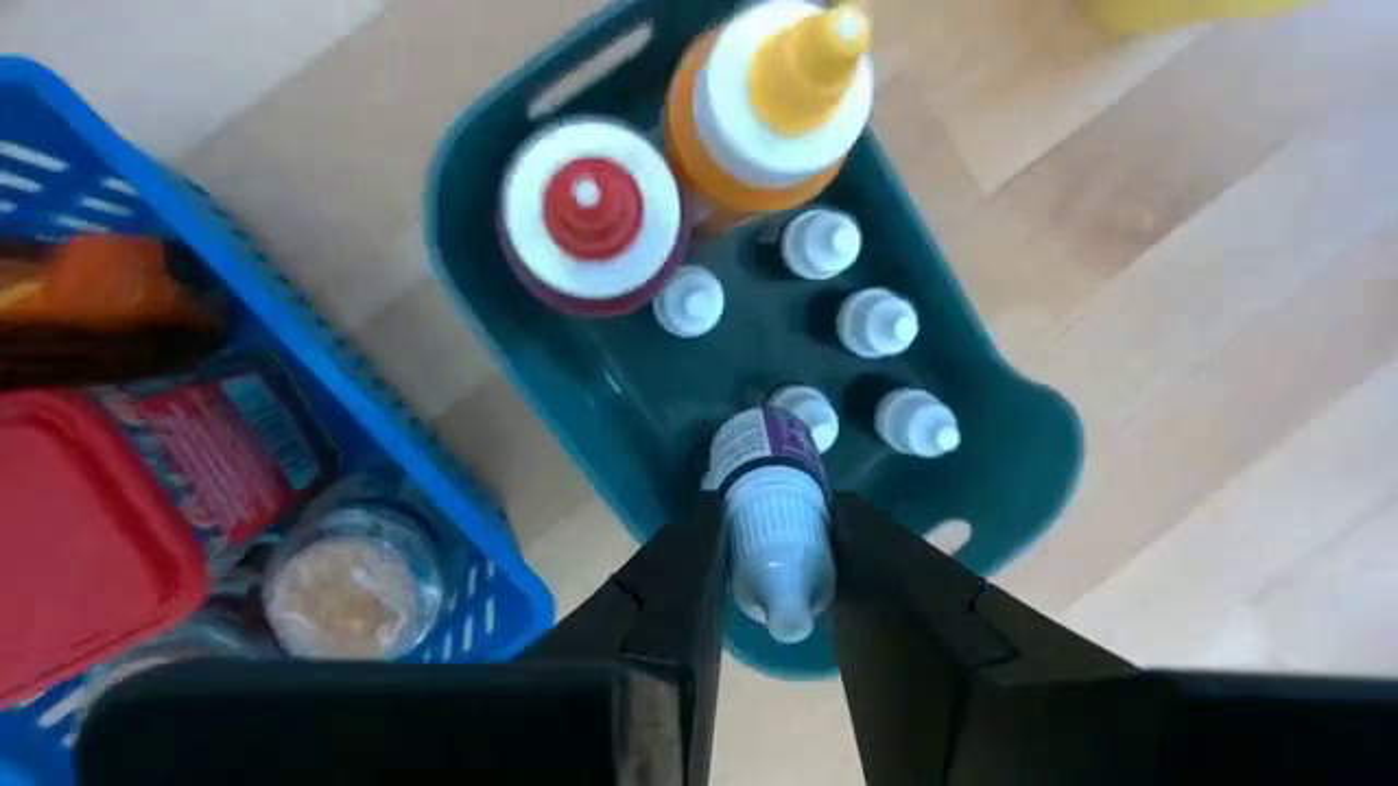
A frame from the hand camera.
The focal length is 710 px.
Operator: which one is more distant the small white-capped bottle near 877,319 or the orange bottle near 769,101
Robot: small white-capped bottle
Operator: Quick check: width of the white cap near 914,422? (Unit: inches)
Robot: 0.8
Operator: Depth of the white cap near 914,422 from the viewer? (Unit: inches)
Robot: 7.2
